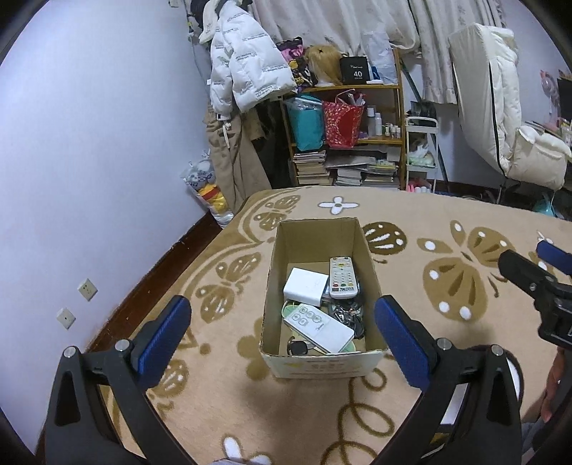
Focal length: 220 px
Is distance camera to the spot at [146, 258] smaller than 840 mm?
A: No B: Yes
Answer: A
Could you check which is nearer to the camera, the spot at [462, 165] or the spot at [433, 113]?
A: the spot at [433, 113] B: the spot at [462, 165]
Answer: A
How far away from the viewer does the spot at [109, 317] sit?
A: 414 mm B: 833 mm
Answer: B
